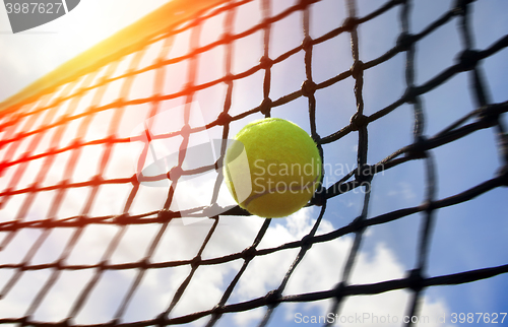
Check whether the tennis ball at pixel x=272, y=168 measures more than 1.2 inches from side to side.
Yes

